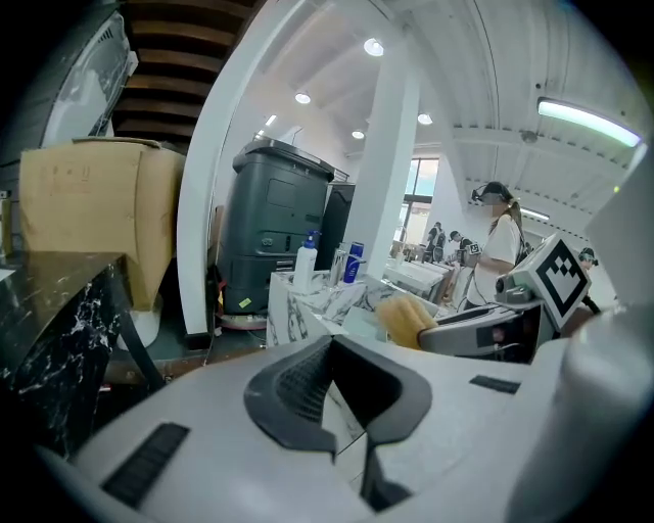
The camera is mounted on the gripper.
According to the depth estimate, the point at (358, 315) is 0.642 metres from the camera.
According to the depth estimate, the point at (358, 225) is 0.899 metres from the camera.
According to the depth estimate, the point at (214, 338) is 0.668 metres from the camera.
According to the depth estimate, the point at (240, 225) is 0.678 metres from the camera.
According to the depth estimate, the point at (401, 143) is 0.713 metres from the camera.
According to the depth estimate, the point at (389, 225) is 0.857 metres from the camera.
